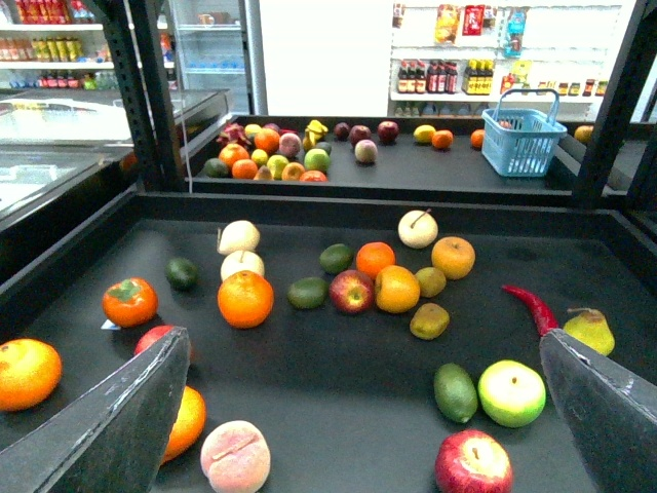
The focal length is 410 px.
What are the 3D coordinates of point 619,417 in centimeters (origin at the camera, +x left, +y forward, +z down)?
(-5.5, 7.6, 3.1)

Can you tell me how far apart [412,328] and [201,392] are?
0.352m

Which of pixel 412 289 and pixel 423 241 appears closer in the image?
pixel 412 289

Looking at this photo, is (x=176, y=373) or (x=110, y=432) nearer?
(x=110, y=432)

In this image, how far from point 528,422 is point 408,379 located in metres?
0.169

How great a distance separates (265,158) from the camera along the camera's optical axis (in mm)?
1445

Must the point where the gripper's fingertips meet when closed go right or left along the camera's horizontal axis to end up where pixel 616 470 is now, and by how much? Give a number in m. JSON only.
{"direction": "right", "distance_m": 0.048}

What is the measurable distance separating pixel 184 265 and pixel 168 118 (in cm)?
42.3

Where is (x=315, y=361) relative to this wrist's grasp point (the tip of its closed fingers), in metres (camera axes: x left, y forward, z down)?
(0.028, 0.551, 0.152)

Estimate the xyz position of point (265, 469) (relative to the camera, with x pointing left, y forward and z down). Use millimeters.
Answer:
(71, 459, 247)

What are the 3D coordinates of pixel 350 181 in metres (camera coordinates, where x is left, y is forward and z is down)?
(-0.074, 1.345, -0.231)

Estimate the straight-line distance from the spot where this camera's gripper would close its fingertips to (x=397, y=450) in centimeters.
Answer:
48.8

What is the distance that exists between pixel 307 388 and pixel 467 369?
0.823 ft

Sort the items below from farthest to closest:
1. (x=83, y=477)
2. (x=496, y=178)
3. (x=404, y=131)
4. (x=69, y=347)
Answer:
(x=404, y=131)
(x=496, y=178)
(x=69, y=347)
(x=83, y=477)

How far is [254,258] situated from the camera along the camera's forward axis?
0.793 meters

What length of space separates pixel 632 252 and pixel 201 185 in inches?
41.74

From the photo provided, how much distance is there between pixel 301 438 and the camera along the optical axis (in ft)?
1.761

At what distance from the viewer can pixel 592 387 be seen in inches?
3.26

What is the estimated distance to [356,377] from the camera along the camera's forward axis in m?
0.623

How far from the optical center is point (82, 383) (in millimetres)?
614

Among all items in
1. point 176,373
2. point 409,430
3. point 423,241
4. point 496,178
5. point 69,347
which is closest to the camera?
point 176,373

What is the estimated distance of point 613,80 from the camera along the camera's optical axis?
871mm

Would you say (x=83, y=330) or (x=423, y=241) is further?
(x=423, y=241)

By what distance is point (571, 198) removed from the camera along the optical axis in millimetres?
1035

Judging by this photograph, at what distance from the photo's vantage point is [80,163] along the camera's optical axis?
1.040 metres

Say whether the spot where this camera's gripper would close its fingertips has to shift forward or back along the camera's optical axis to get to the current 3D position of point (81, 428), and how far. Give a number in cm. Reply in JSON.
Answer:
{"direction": "back", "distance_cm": 3.5}

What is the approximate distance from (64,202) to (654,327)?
120.3 centimetres
